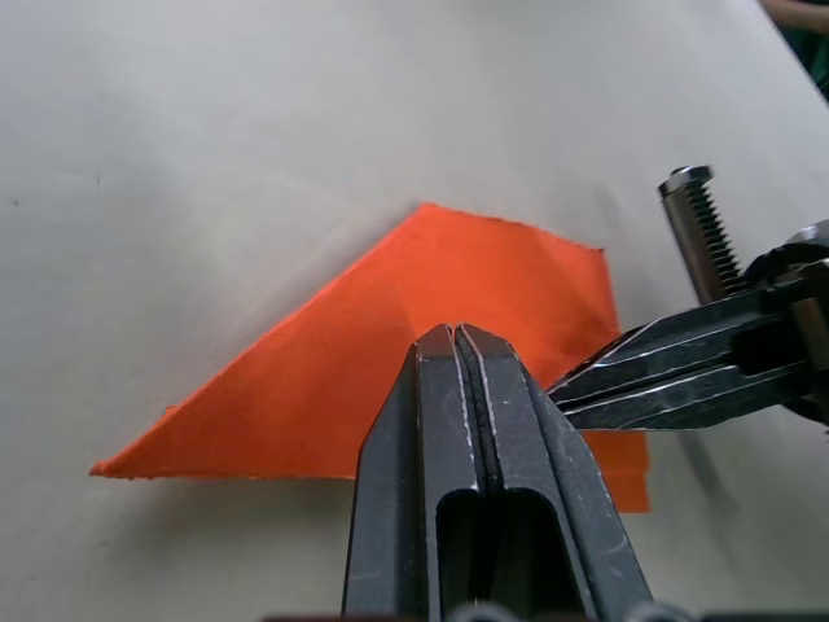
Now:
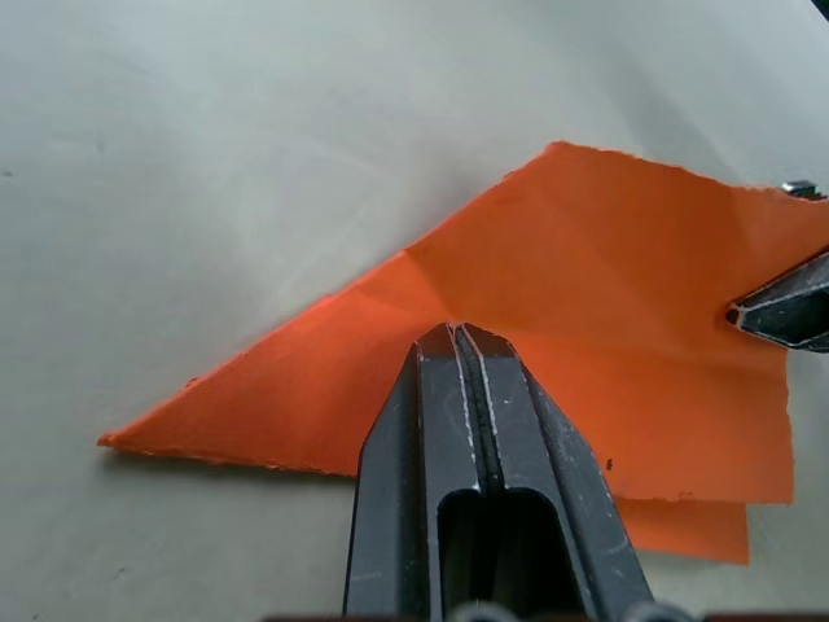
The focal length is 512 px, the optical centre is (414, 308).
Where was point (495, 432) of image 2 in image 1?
on the gripper
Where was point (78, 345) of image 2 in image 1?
[61, 356]
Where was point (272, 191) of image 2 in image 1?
[237, 223]
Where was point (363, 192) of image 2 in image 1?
[318, 225]
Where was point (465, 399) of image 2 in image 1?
on the gripper
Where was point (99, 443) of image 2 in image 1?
moved
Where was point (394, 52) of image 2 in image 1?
[356, 96]
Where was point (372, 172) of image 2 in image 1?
[327, 208]
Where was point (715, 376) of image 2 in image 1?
hidden
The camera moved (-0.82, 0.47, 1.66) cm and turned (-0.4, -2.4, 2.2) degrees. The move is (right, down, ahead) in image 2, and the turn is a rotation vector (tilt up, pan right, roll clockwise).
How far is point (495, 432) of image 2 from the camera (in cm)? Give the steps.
Match in image 1: it moves with the camera, so can't triangulate
Depth: about 6.4 cm
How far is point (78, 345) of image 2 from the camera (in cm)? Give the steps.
Match in image 1: (61, 356)
Lens distortion: small
Without the rotation = (61, 356) rotated by (0.4, 2.4, -2.2) degrees = (94, 364)
Shift in y = 364 - 345 = 19 px
Pixels from centre = 364 - 308 = 56 px
Depth = (focal length * move down - pixels from centre * move ahead) / shift = (512 * 0.47 - 56 * 1.66) / 19 = (240.64 - 92.96) / 19 = 147.68 / 19 = 7.8 cm
